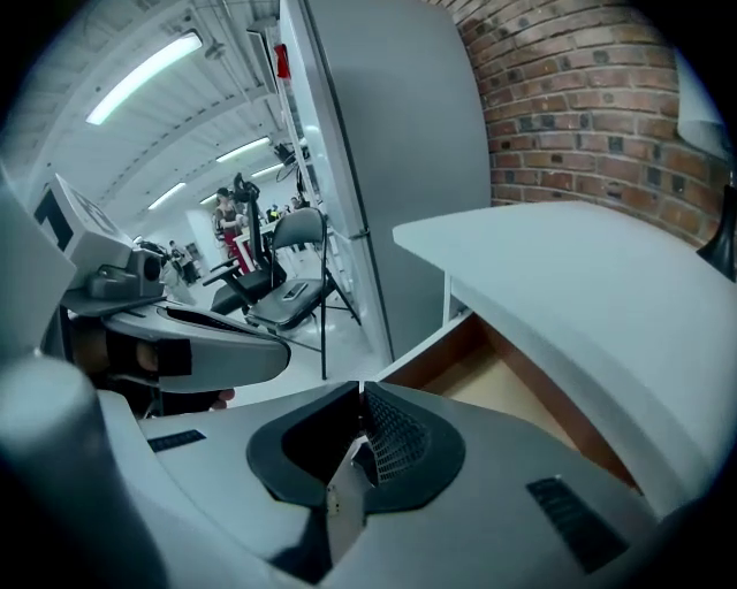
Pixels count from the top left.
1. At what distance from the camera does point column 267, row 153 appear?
110.3 inches.
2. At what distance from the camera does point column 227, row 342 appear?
3.0 inches.
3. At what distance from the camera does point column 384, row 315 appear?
23.7 inches.
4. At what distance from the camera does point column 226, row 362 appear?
3.0 inches.
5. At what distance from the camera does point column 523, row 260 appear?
3.8 inches.
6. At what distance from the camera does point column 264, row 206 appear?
129.8 inches.
